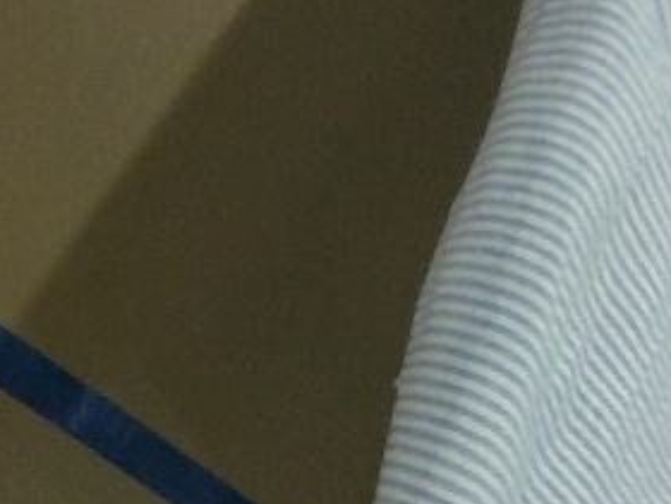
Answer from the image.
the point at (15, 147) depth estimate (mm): 200
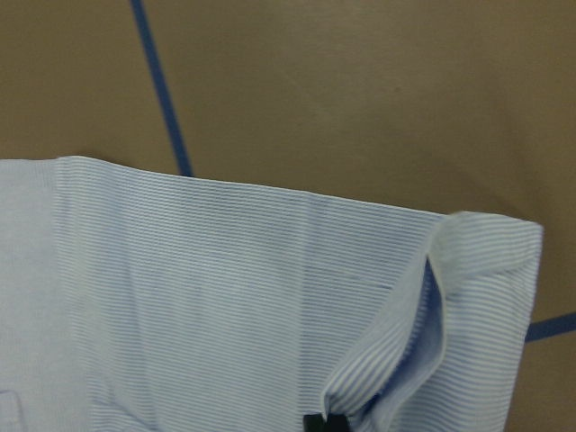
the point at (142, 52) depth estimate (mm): 313
